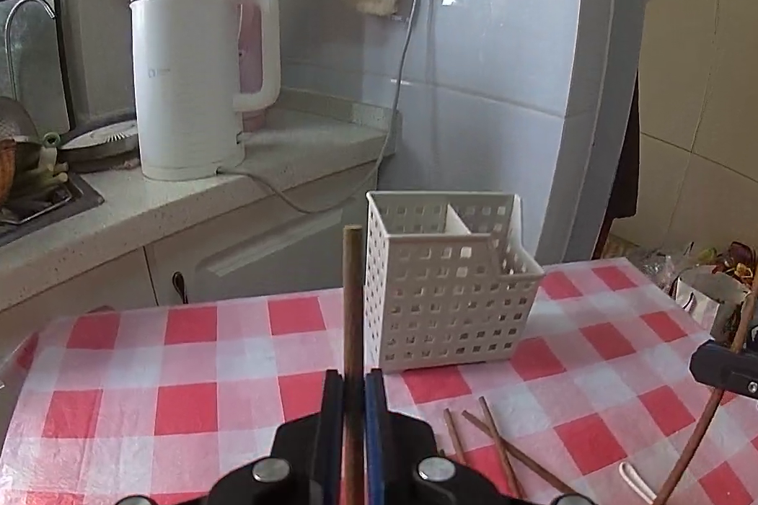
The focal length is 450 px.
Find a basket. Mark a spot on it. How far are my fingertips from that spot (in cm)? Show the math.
Where the fingertips would meet: at (353, 391), depth ≈ 13.1 cm
Basket: at (450, 277), depth ≈ 34.9 cm
Forward = object depth - fingertip depth = 34.9 - 13.1 = 21.8 cm
Right of the fingertips ≈ 7.6 cm
Down from the fingertips ≈ -3.3 cm
Total distance = √(forward² + right² + down²) = √(21.8² + 7.6² + (-3.3)²) = 23.3 cm
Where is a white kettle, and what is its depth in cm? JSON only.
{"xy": [185, 33], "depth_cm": 44.3}
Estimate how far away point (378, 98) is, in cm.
73.9
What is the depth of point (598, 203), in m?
0.737
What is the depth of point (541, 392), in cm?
38.5
